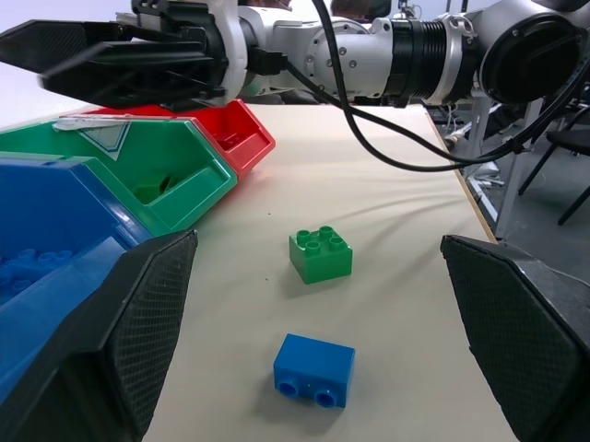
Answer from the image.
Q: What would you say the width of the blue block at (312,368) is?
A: Edge to edge, the blue block at (312,368) spans 3.2 cm.
